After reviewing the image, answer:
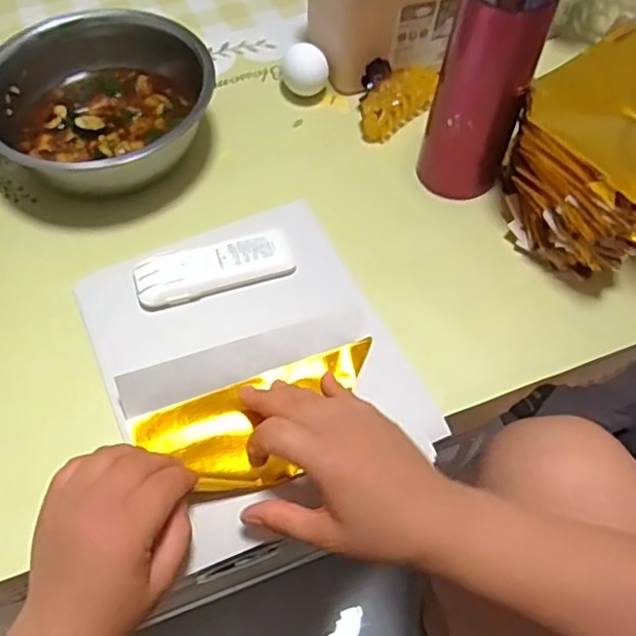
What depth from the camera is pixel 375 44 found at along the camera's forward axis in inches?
23.30

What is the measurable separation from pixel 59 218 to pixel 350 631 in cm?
106.0

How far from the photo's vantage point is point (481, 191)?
0.55 m

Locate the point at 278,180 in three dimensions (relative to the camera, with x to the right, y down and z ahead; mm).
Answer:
(-38, -123, 576)

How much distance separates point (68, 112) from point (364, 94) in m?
0.28

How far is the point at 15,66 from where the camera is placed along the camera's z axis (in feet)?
1.86

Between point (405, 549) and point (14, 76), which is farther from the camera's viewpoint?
point (14, 76)

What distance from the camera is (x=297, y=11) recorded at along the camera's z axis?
70.3 centimetres

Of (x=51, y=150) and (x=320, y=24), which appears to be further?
(x=320, y=24)

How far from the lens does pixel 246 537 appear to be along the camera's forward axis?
386mm

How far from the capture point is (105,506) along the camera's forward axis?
12.88 inches

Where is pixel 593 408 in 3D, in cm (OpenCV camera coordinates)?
(34.6, 11.7, 81.0)

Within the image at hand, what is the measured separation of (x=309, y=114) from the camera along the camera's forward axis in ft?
2.02

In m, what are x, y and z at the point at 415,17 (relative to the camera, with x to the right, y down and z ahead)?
(0.082, -0.261, 0.582)

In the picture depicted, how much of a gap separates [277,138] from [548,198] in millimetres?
249

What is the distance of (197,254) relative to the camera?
490 mm

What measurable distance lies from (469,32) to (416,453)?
0.969 ft

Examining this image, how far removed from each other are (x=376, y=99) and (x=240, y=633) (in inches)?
30.71

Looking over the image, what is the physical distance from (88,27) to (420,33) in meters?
0.29

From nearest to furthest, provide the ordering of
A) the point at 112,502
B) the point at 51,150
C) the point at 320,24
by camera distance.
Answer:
the point at 112,502 < the point at 51,150 < the point at 320,24

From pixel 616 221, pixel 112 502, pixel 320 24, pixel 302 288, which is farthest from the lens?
pixel 320 24

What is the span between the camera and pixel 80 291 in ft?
1.59

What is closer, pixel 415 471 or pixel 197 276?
pixel 415 471
